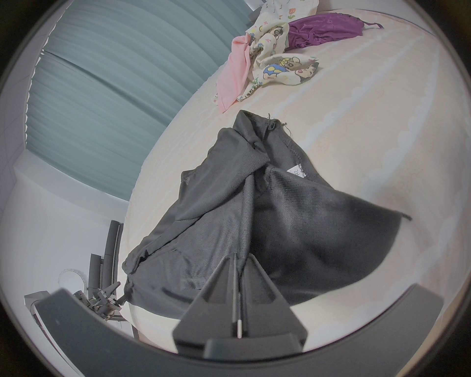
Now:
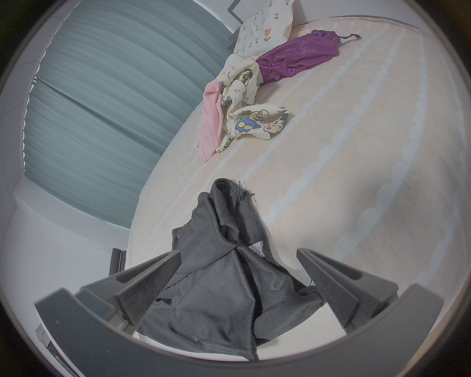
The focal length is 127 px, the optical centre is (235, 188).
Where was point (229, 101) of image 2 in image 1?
[260, 48]
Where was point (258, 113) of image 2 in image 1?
[289, 60]
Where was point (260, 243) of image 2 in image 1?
[298, 166]
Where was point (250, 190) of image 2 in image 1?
[281, 121]
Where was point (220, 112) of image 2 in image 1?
[248, 60]
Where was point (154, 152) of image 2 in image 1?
[162, 123]
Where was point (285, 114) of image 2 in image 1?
[316, 63]
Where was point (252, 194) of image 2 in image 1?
[284, 124]
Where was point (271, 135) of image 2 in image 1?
[302, 79]
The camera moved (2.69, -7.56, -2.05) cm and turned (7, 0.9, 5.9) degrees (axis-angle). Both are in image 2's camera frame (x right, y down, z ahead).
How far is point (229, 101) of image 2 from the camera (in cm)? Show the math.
Same point in image 1: (260, 48)
Lens distortion: too large to triangulate
Estimated depth ≈ 21.7 cm
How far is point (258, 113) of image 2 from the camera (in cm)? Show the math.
Same point in image 1: (289, 60)
Lens distortion: too large to triangulate
Estimated depth ≈ 18.7 cm
